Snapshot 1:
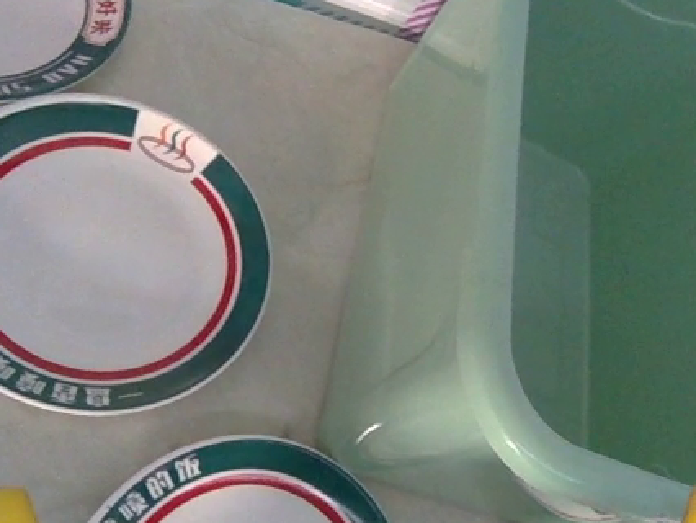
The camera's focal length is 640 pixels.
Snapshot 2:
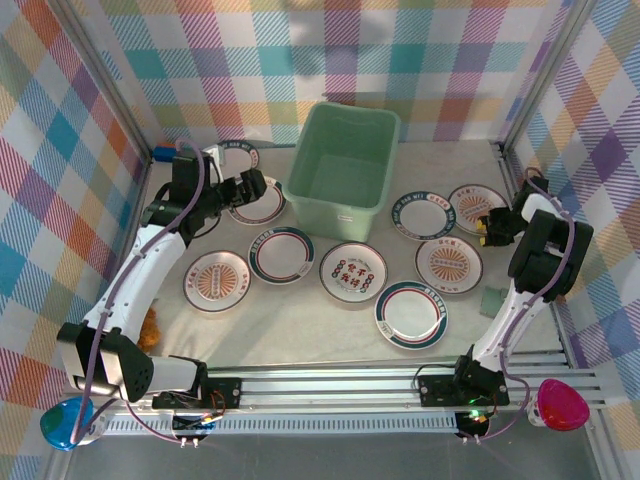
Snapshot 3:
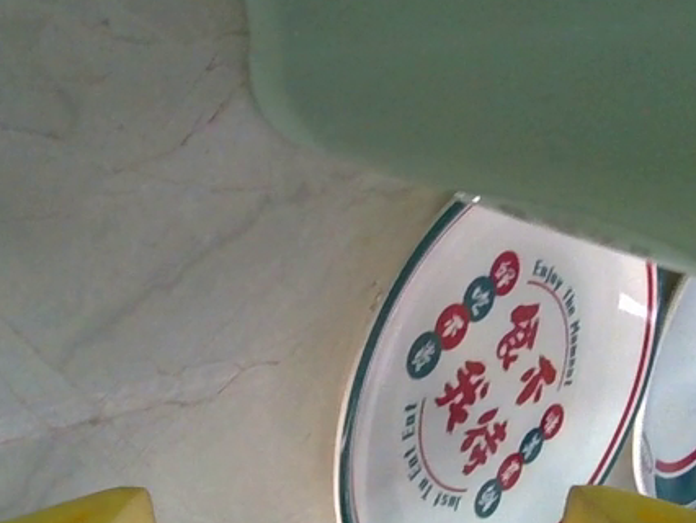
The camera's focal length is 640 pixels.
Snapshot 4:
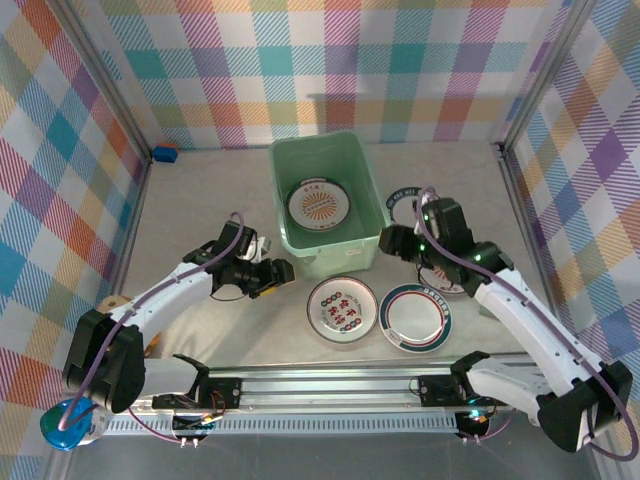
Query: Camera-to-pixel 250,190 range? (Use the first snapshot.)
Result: 38.7 centimeters
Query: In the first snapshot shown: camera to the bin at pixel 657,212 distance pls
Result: 47.9 centimeters
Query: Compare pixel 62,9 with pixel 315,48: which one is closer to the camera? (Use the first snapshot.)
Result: pixel 62,9
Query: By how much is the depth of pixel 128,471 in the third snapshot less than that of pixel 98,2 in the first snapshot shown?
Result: 24.1 centimeters
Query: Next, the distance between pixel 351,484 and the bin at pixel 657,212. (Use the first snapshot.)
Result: 31.0 centimeters
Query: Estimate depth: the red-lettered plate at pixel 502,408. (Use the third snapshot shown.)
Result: 25.3 centimeters
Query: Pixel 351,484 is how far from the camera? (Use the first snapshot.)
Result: 34.7 centimeters
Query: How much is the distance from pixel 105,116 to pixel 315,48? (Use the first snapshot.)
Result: 17.8 centimeters
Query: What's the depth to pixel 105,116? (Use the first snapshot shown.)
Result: 36.8 centimeters
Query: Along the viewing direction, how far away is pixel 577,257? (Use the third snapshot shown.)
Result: 26.0 centimeters
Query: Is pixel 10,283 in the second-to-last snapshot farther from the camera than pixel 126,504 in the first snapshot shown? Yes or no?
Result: no
